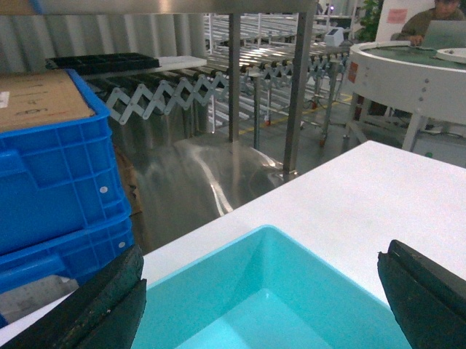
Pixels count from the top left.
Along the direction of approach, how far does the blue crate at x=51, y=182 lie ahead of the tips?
25.3 centimetres
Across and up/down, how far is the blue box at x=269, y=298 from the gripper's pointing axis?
3.1 centimetres right / 25.1 centimetres down
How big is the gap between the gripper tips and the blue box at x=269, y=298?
30.7 centimetres
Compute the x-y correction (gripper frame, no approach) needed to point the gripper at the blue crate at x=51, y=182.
25.1 centimetres left / 12.3 centimetres down
